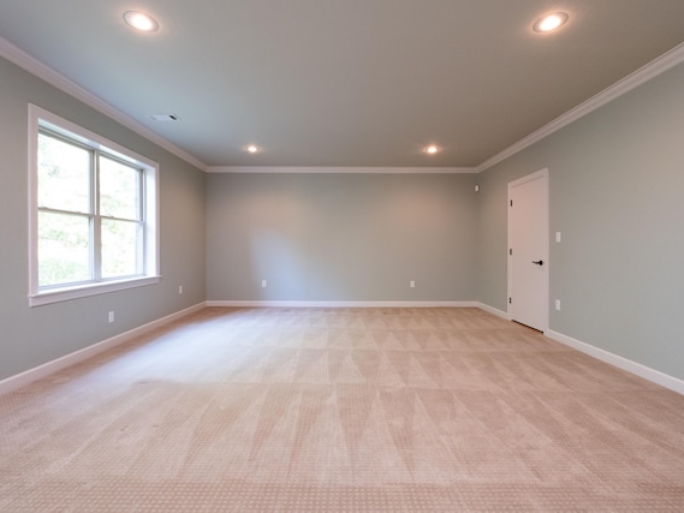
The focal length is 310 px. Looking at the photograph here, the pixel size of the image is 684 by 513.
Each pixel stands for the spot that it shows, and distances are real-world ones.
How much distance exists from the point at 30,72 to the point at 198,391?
289 centimetres

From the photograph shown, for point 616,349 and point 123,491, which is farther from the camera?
point 616,349

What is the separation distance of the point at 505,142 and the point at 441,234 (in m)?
1.94

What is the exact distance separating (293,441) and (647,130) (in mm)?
3644

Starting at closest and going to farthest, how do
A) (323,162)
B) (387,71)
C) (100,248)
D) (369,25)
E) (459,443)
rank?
(459,443) < (369,25) < (387,71) < (100,248) < (323,162)

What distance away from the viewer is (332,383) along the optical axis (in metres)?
2.51

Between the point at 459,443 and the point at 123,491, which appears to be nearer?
the point at 123,491

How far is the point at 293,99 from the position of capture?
3080mm

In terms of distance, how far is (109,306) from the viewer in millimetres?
3458

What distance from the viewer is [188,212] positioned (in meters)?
5.20

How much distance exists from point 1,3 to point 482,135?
14.5 ft

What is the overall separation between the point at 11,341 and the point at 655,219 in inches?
205

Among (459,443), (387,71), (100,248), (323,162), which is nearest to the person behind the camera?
(459,443)

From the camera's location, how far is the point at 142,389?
7.99ft

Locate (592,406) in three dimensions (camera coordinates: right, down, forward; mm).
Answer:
(1745, 1047, 2110)

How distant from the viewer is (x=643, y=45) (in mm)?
2192

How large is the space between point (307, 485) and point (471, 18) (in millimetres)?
2838

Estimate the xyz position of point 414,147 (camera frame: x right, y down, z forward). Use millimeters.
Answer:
(1058, -1595, 4485)

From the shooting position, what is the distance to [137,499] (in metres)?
1.38

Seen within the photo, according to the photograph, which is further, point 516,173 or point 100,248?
point 516,173

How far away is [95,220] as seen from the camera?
339 cm

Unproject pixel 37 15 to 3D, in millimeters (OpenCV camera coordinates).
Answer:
(-1939, -1543, 2029)

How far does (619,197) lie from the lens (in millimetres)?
2807
